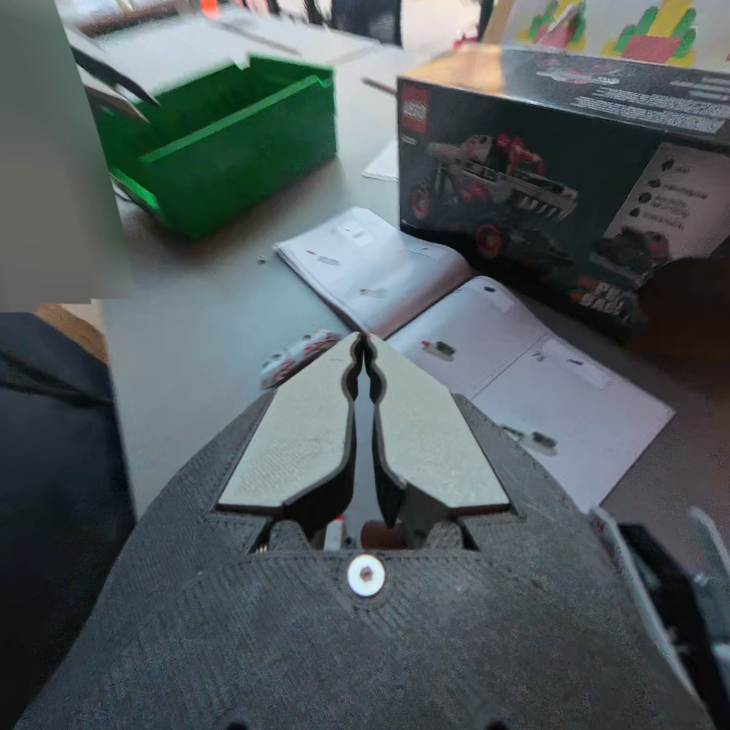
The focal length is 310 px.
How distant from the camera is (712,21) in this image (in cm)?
22.3

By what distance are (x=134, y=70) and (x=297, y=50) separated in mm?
517

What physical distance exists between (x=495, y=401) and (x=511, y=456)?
0.178 metres

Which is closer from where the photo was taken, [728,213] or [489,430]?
[489,430]

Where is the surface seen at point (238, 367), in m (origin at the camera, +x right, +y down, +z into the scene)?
(-0.119, 0.003, 0.288)

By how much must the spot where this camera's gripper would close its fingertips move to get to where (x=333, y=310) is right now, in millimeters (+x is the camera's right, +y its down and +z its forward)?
(-32, -42, 162)

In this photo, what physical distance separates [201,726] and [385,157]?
56.7 cm

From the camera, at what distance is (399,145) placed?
295 mm

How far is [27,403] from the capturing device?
0.249 meters

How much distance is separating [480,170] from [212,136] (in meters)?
0.297

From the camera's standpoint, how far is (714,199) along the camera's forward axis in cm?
16.5

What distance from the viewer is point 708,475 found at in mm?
200

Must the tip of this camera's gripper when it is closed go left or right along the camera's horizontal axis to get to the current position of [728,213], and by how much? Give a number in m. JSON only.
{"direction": "right", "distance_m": 0.195}

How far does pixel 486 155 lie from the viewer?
0.785 feet

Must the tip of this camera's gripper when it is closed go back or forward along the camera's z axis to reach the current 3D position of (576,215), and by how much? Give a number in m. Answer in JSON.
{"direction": "forward", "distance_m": 0.065}

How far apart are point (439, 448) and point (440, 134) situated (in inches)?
11.12

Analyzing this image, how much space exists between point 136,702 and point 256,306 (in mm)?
323

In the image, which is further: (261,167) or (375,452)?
(261,167)

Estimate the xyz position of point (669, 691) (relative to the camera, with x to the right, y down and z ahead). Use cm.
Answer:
(4.1, 4.4, 4.2)

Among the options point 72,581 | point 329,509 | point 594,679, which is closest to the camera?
point 594,679

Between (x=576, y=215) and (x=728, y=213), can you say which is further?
(x=576, y=215)

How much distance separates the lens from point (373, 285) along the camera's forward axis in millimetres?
304

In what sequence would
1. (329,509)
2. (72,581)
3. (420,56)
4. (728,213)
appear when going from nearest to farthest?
(329,509) < (728,213) < (72,581) < (420,56)

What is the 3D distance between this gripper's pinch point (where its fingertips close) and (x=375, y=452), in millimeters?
80

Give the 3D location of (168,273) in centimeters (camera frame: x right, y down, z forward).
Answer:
(-24.2, -11.3, 37.8)

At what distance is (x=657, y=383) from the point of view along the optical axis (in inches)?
9.24

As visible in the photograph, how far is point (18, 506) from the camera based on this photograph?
0.698 ft
